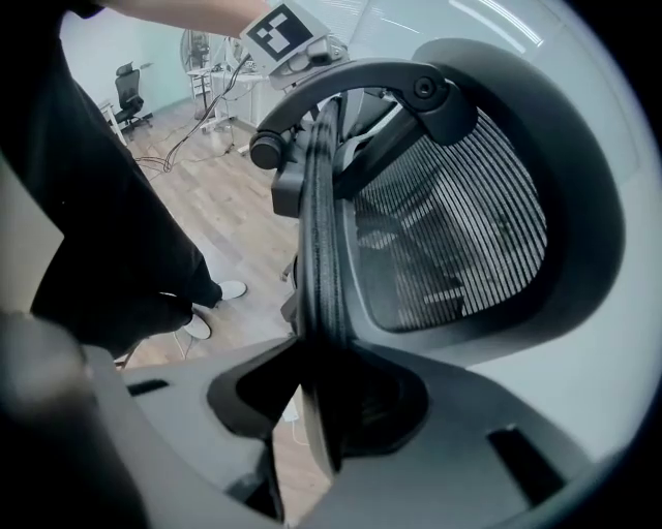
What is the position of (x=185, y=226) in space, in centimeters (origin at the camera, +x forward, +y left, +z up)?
(103.1, 120.6, 30.2)

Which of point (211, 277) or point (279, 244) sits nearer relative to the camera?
point (211, 277)

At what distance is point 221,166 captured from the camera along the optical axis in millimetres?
1355

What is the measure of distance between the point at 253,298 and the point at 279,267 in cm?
30.4

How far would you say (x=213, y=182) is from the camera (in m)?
1.260

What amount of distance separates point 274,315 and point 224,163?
1706 millimetres

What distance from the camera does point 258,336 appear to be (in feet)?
3.140

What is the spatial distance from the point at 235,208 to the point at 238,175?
1.531ft

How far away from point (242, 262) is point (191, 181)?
3.664ft

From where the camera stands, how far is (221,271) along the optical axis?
3.380ft

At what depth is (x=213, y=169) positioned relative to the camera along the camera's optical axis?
4.302 ft

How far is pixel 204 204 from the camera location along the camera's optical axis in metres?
1.155

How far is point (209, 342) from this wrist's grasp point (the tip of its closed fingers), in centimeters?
117.7

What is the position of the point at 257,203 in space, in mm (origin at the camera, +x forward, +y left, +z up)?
(1332, 665, 556)

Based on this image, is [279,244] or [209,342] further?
[279,244]

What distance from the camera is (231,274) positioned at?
104.7cm

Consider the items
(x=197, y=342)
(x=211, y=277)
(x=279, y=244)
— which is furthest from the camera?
(x=279, y=244)

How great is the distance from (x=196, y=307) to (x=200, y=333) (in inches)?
7.69

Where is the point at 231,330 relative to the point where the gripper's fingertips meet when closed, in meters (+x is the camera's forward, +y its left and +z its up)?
(0.807, 0.653, -0.409)

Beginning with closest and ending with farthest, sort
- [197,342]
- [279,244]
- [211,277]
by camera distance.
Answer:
[197,342]
[211,277]
[279,244]

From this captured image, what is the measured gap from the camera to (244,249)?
45.07 inches

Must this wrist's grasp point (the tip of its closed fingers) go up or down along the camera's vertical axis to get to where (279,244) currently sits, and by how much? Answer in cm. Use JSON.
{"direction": "up", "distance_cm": 20.3}

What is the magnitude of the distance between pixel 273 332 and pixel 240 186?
1379 mm

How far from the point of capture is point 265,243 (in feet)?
3.999

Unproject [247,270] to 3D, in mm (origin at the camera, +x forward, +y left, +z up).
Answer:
(1098, 607, -59)
